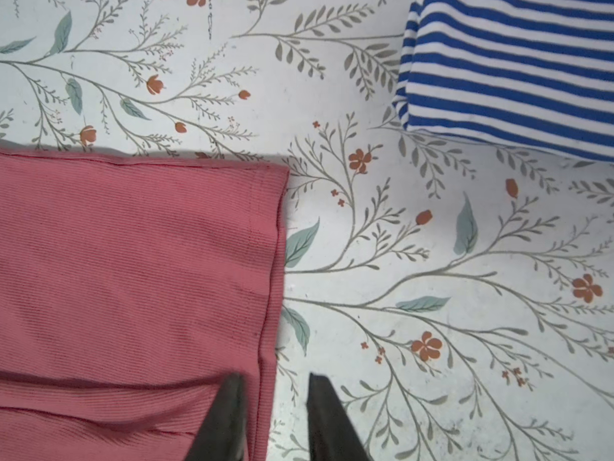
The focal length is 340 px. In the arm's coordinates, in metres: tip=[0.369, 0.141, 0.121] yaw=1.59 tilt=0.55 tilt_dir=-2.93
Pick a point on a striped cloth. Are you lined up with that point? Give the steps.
Striped cloth: pixel (582, 38)
Spot straight below the gripper: (295, 307)
Gap right in the picture ≈ 0.146 m
Gap up in the picture ≈ 0.130 m
Picture right, in the arm's axes = (cos(yaw), sin(yaw)) = (cos(1.59), sin(1.59)) = (-0.019, 1.000)
Picture up, in the arm's axes = (-sin(yaw), cos(yaw)) = (-1.000, -0.019)
Move = gap right × picture right + gap up × picture up = 0.146 × (-0.019, 1.000) + 0.130 × (-1.000, -0.019) = (-0.133, 0.144) m
Target = tip + move = (0.369, 0.141) + (-0.133, 0.144) = (0.236, 0.285) m
Length of the move = √((-0.133)² + 0.144²) = 0.196 m
Lined up (within 0.02 m)? 0.196 ≥ 0.02, so no
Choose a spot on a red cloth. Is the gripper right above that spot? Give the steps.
Red cloth: pixel (37, 302)
Spot straight below the gripper: (295, 307)
Gap right in the picture ≈ -0.168 m
Gap up in the picture ≈ 0.000 m
Picture right, in the arm's axes = (cos(yaw), sin(yaw)) = (cos(1.59), sin(1.59)) = (-0.019, 1.000)
Picture up, in the arm's axes = (-sin(yaw), cos(yaw)) = (-1.000, -0.019)
Move = gap right × picture right + gap up × picture up = -0.168 × (-0.019, 1.000) + 0.000 × (-1.000, -0.019) = (0.003, -0.168) m
Target = tip + move = (0.369, 0.141) + (0.003, -0.168) = (0.372, -0.027) m
Length of the move = √(0.003² + (-0.168)²) = 0.168 m
Lined up (within 0.02 m)? 0.168 ≥ 0.02, so no
